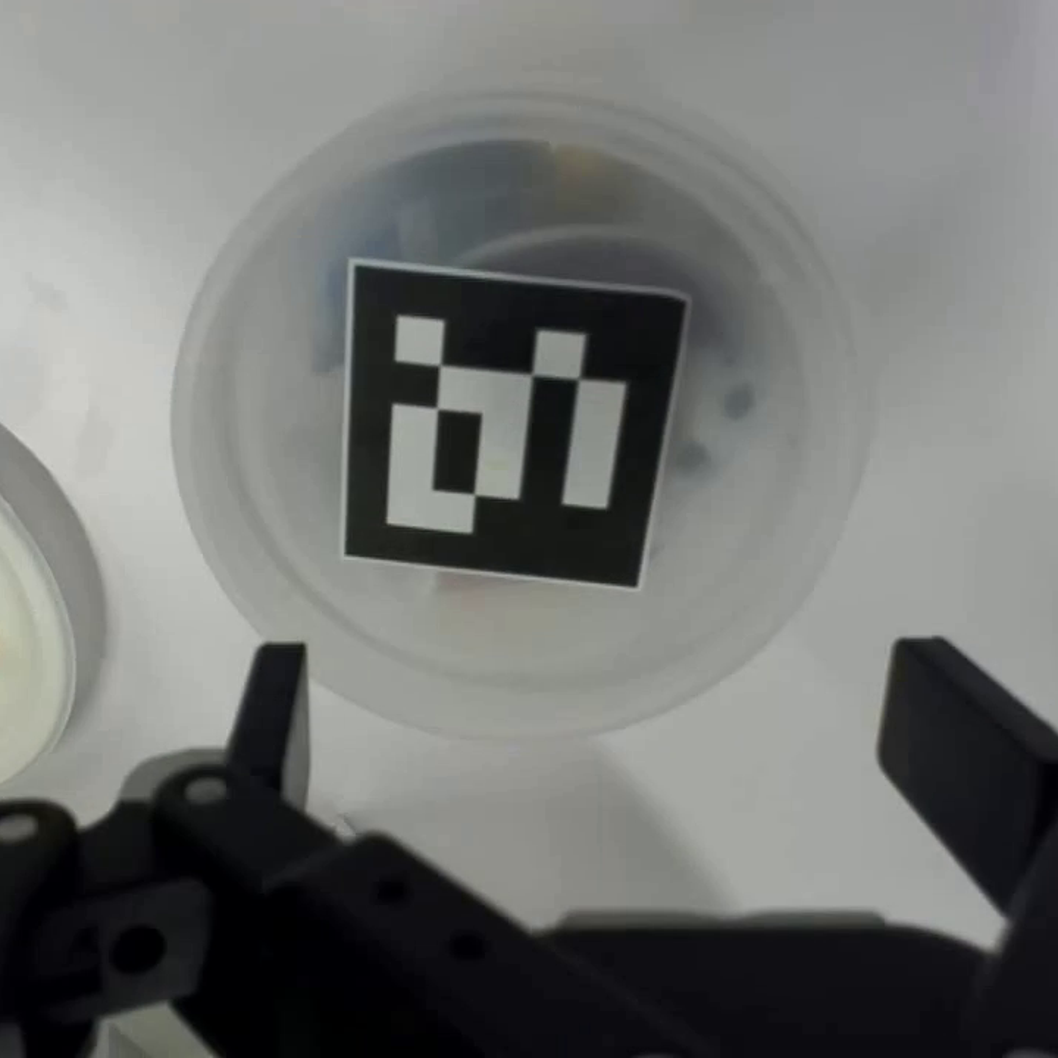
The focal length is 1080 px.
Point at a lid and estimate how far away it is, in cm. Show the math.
Location: (512, 188)
Edges: (174, 414), (866, 414)
Size in pixels = 866 - 174 = 692 px
Real size ≈ 11.9 cm
Depth = focal length × real size / size in pixels = 1080 × 11.9 / 692 = 18.6 cm
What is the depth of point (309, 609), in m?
0.212
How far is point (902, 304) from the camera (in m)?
0.245
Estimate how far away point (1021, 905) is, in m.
0.089
